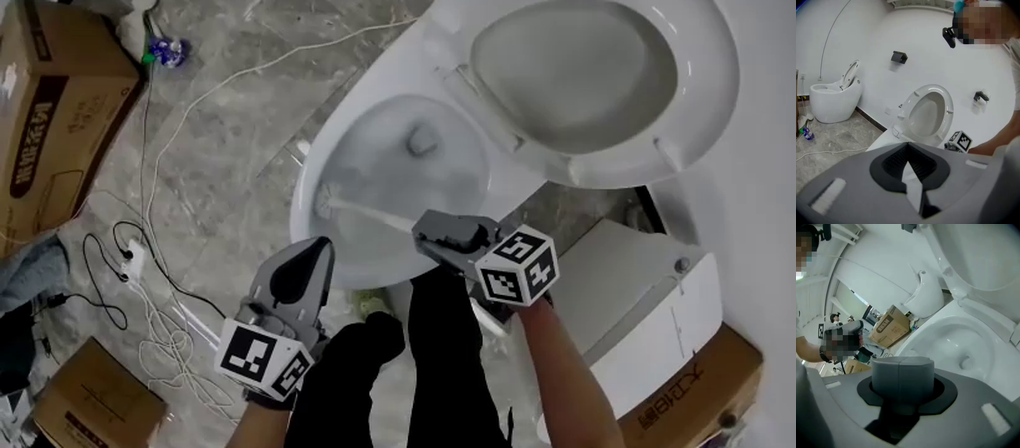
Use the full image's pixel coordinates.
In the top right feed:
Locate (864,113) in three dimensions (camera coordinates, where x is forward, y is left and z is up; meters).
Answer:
(1.009, 0.738, -0.020)

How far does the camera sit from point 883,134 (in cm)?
39.0

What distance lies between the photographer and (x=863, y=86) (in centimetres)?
94.3

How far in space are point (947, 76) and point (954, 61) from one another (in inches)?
8.80

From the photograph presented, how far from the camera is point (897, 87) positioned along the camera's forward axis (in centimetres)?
80.7

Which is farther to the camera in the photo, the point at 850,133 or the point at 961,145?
the point at 850,133

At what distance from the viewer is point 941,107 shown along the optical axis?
437 millimetres

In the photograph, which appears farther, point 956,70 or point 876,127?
point 876,127

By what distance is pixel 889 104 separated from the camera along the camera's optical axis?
87.2cm

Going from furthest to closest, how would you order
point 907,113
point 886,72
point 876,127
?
point 876,127 → point 886,72 → point 907,113

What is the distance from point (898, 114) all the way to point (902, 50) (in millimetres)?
896

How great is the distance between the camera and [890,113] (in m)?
0.886

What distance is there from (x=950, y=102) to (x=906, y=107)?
30.6cm

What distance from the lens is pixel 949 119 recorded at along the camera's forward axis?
0.403 metres

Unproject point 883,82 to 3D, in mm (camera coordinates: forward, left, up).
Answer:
(843, 344, 415)

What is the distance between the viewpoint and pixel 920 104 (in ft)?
1.525

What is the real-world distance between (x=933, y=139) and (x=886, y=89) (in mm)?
812

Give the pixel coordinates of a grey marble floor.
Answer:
(829, 140)
